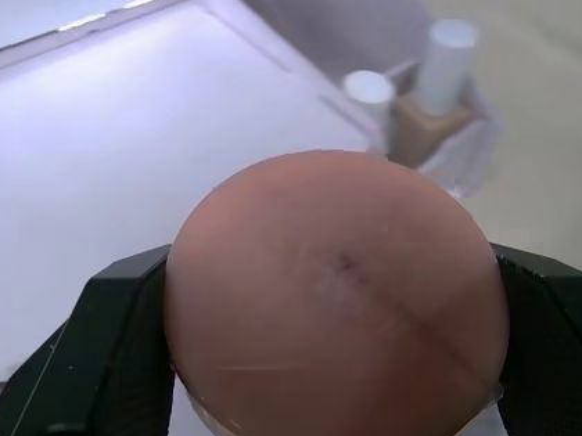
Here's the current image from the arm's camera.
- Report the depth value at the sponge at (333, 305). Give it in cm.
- 8.4 centimetres.
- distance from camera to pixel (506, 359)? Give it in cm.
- That's 8.8 centimetres.
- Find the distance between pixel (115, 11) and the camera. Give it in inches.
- About 9.7 inches from the camera.
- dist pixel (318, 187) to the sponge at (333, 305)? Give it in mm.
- Looks like 22 millimetres.
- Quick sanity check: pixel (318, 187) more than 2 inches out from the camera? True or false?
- True.
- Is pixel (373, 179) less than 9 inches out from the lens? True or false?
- True.
